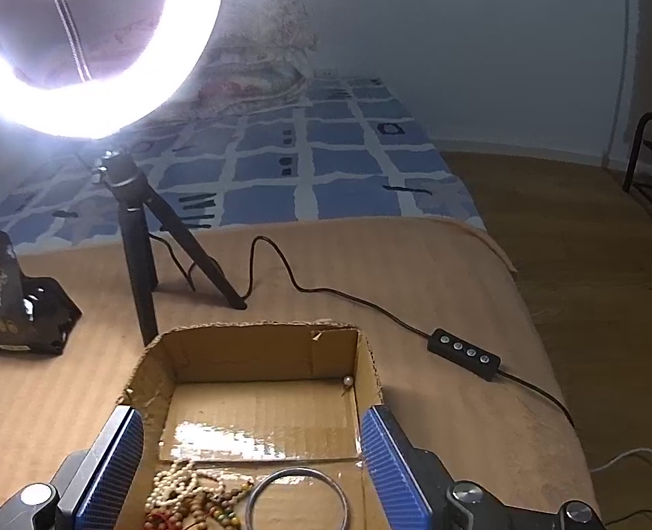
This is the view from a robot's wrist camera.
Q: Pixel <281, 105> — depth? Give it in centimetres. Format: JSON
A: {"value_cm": 104.2}
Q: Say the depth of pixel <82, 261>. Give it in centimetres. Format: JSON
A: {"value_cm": 49.8}
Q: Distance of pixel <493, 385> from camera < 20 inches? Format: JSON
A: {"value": true}
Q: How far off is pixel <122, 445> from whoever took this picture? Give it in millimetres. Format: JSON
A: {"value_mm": 90}
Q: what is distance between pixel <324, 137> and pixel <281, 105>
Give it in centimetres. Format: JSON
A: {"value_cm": 26.6}
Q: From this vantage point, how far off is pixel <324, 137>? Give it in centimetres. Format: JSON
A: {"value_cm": 85.7}
